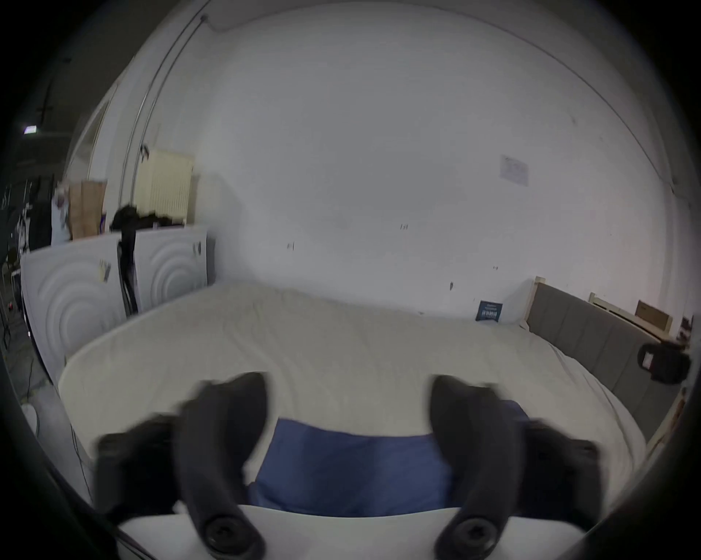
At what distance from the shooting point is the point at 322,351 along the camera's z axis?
652 millimetres

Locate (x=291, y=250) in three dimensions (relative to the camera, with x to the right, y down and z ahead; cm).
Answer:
(-35.7, -18.8, 122.2)

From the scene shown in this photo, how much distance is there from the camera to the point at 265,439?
0.309 m

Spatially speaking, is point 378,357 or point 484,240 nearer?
point 378,357

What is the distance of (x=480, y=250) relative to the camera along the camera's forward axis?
3.474 ft

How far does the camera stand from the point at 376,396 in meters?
0.482

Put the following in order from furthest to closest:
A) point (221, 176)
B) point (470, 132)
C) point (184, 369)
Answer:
point (221, 176)
point (470, 132)
point (184, 369)

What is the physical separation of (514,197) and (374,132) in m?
0.934

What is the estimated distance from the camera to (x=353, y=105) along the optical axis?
0.967 metres

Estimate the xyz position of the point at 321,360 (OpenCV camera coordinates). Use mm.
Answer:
(-90, 240, 601)

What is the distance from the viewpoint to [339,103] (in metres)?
0.973

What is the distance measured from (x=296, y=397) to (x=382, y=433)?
0.217m

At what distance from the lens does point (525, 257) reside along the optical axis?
101.2 cm

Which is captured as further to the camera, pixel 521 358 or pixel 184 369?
pixel 521 358

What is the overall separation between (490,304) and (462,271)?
31.2 cm

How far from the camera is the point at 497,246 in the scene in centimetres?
103.6

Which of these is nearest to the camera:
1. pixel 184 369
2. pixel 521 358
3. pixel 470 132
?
pixel 184 369

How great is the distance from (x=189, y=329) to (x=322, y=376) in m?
0.517

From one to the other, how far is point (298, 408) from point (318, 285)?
2.876 feet

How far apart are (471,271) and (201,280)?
170.5 centimetres

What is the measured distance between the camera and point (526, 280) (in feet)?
3.406

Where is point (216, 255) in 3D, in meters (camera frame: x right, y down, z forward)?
(-0.983, -0.187, 1.314)

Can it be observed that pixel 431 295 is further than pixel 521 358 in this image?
Yes
